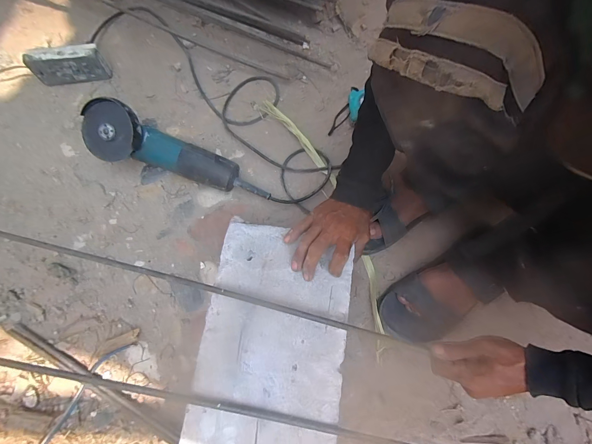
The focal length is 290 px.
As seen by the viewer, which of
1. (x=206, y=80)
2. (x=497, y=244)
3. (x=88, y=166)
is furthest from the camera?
(x=206, y=80)

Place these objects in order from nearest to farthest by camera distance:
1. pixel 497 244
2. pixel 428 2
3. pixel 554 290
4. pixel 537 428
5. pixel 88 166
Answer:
pixel 428 2, pixel 554 290, pixel 497 244, pixel 537 428, pixel 88 166

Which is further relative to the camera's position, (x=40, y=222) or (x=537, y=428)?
(x=40, y=222)

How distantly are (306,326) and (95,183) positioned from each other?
1.605 feet

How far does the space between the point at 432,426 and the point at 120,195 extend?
2.231 ft

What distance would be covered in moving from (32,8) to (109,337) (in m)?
0.773

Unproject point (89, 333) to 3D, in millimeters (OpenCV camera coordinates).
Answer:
(-349, 188, 483)

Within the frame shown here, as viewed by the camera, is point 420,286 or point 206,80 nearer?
point 420,286

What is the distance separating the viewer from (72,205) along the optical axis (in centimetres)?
54.2

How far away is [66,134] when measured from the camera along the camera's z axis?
0.581 meters

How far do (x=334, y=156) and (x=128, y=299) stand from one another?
1.527ft

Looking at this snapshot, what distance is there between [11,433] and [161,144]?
1.612 ft

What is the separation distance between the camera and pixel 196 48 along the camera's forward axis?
624mm

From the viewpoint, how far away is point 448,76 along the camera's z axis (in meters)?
0.174

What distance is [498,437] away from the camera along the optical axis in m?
0.455

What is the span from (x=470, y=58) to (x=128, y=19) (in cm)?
77.8

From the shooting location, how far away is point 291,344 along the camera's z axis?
0.395 m

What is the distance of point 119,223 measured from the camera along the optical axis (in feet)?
1.755

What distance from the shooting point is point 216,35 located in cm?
64.1

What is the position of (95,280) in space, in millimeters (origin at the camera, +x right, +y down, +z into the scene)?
(-358, 105, 511)

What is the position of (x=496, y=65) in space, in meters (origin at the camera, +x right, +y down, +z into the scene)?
(0.115, -0.089, 0.163)

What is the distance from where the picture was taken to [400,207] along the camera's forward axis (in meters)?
0.509

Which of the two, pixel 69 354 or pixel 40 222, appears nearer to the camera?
pixel 69 354
